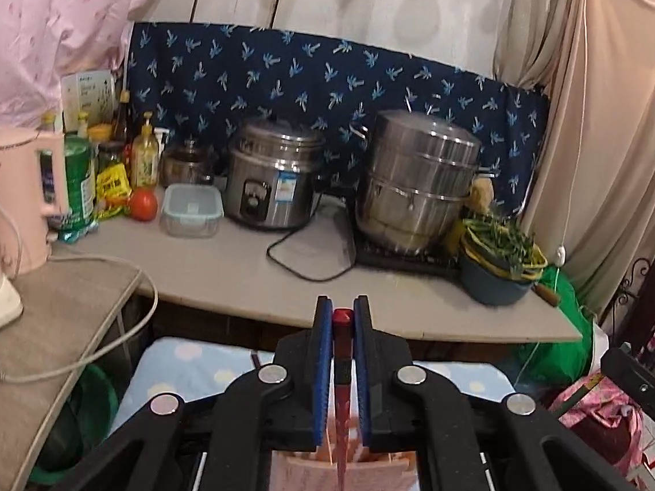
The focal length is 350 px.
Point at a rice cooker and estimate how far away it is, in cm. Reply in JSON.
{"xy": [274, 177], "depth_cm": 82.8}
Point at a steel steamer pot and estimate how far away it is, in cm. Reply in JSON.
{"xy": [419, 185], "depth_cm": 77.8}
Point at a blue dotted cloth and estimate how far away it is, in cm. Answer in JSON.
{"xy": [193, 362], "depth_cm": 50.7}
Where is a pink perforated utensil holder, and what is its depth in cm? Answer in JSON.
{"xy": [301, 483], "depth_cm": 28.9}
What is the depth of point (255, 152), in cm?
82.3
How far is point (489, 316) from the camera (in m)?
0.764
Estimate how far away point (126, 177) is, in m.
0.806
